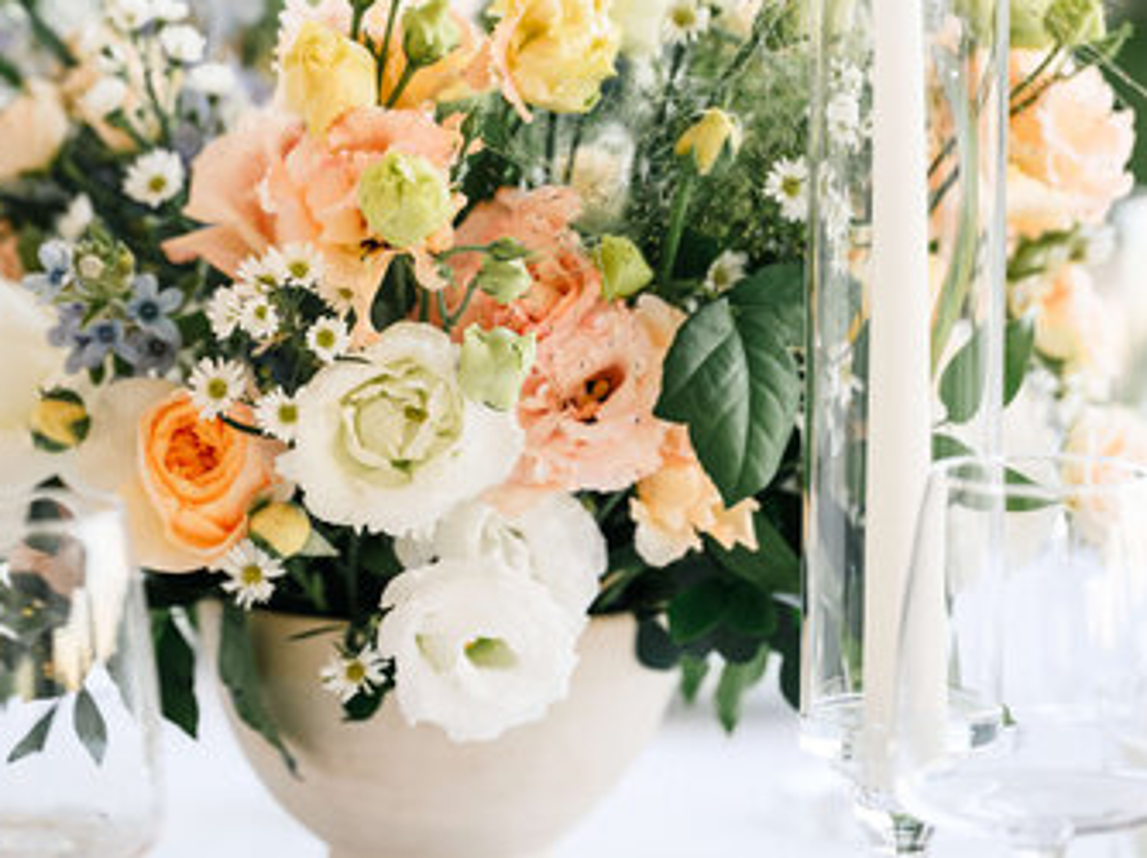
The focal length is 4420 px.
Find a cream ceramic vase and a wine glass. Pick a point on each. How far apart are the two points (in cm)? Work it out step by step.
Cream ceramic vase: pixel (441, 791), depth ≈ 150.1 cm
Wine glass: pixel (12, 715), depth ≈ 126.7 cm
Offset across the image ≈ 13.5 cm
Depth offset = 150.1 - 126.7 = 23.4 cm
Total distance = sqrt(offset across the image^2 + depth offset^2) = sqrt(13.5^2 + 23.4^2) = 27.0 cm
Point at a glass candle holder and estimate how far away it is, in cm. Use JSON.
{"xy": [894, 300], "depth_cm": 139.1}
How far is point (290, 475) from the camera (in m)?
1.41
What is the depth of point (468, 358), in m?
1.39
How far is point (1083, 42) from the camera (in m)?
1.48
